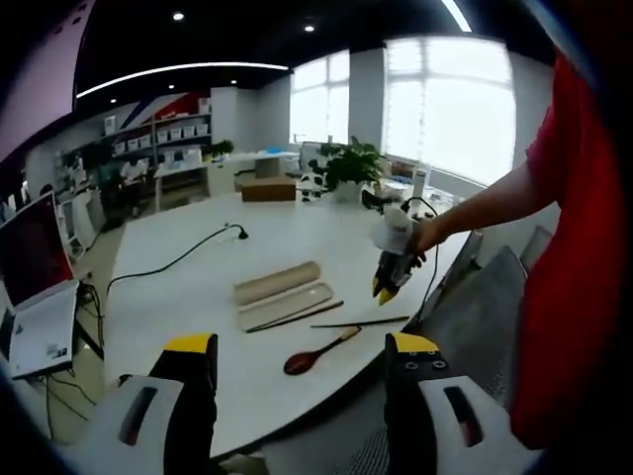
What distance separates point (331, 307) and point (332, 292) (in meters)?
0.052

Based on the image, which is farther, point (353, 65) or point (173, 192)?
point (173, 192)

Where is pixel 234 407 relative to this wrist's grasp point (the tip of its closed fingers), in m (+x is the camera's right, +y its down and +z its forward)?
(-0.122, 0.225, 0.119)

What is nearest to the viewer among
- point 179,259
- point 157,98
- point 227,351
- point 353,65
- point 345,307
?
point 227,351

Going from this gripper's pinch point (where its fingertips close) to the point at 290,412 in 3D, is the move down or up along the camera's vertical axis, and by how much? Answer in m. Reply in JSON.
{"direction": "down", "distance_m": 0.224}

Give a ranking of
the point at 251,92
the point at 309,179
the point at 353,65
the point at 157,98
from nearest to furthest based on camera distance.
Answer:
the point at 309,179, the point at 353,65, the point at 157,98, the point at 251,92

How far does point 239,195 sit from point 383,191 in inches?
34.24

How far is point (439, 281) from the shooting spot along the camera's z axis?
1.774 feet

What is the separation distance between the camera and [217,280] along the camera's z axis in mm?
531

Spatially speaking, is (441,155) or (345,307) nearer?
(345,307)

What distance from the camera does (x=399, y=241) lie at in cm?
32.4

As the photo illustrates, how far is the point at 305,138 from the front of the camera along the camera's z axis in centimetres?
414.5

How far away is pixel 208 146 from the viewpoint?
3082 millimetres

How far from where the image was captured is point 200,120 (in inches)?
179.13

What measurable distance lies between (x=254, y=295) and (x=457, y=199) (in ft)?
5.608

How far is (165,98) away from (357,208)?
6.254 metres

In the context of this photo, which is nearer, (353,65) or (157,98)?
(353,65)

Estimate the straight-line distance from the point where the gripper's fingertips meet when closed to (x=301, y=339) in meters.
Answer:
0.302

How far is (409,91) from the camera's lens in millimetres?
2064

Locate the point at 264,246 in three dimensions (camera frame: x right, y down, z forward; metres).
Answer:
(-0.157, 0.026, 0.699)

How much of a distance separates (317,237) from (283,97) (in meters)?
5.044

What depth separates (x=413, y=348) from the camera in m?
0.085

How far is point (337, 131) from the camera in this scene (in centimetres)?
339.1

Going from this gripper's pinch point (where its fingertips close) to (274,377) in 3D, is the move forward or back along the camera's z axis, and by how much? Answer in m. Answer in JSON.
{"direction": "forward", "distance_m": 0.182}

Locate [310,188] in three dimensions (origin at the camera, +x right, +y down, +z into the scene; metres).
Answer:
(-0.004, -0.269, 1.086)

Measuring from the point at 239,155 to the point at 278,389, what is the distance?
146.62 inches

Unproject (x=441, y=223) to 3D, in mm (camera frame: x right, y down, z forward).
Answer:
(240, -30, 329)
